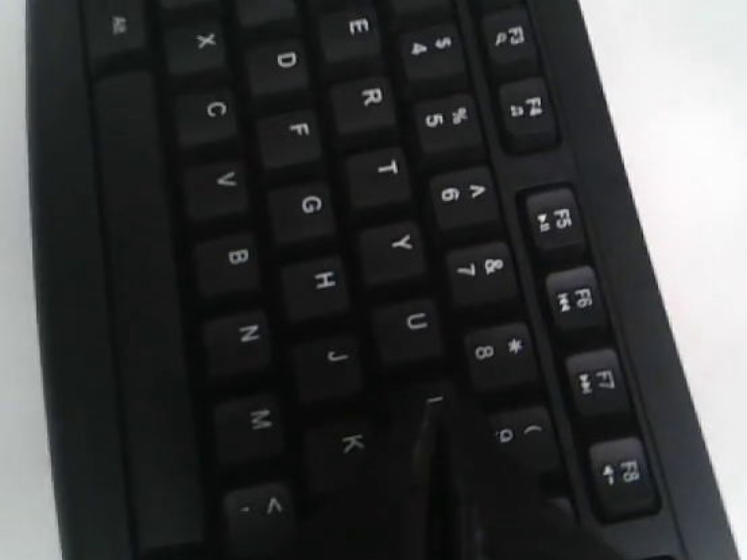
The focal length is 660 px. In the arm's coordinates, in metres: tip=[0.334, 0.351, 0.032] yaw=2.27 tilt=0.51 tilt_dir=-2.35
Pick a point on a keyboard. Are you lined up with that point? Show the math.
Keyboard: at (318, 215)
Where the gripper would land: (440, 471)
Offset right in the picture: about -0.030 m
Offset up in the picture: about 0.058 m
Picture right, in the arm's axes = (cos(yaw), sin(yaw)) = (cos(2.27), sin(2.27)) = (-0.644, 0.765)
Picture up, in the arm's axes = (-sin(yaw), cos(yaw)) = (-0.765, -0.644)
Move = offset right * picture right + offset up * picture up = -0.030 * (-0.644, 0.765) + 0.058 * (-0.765, -0.644) = (-0.025, -0.060) m
Goal = tip + move = (0.334, 0.351) + (-0.025, -0.060) = (0.309, 0.291) m
Length of the move = sqrt((-0.025)^2 + (-0.060)^2) = 0.065 m
Lined up (within 0.02 m)? 0.065 >= 0.02, so no
